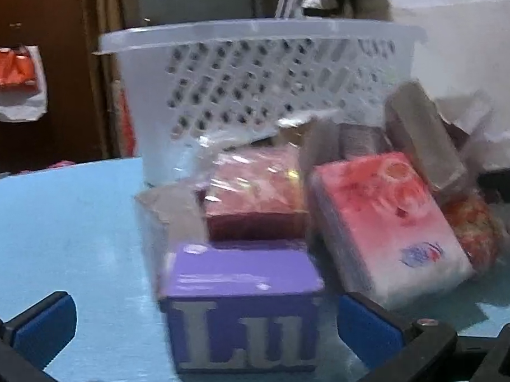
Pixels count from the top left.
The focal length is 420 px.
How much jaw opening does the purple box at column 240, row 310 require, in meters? Around 0.053 meters, I'd say.
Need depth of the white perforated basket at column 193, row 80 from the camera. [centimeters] Close to 30.7 centimeters.
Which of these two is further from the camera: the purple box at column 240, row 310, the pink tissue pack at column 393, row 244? I think the pink tissue pack.
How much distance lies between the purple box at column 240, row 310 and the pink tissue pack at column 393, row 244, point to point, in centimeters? Roughly 7.6 centimeters in a straight line.
